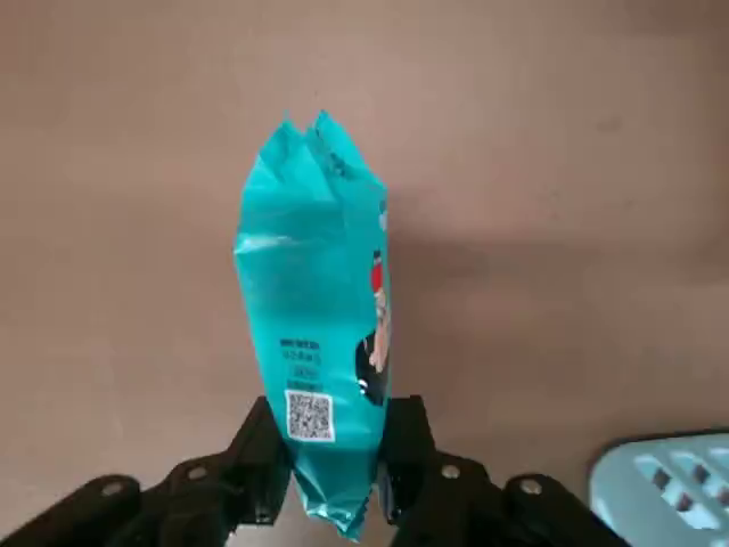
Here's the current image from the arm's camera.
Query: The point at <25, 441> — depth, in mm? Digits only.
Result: 289
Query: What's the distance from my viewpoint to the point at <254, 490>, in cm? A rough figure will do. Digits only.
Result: 10
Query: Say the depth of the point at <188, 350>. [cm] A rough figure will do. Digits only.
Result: 26
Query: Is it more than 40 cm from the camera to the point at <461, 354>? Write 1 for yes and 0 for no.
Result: 0
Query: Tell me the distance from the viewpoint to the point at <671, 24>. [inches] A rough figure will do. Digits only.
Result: 8
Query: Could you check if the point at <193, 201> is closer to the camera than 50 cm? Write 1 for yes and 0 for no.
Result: 1
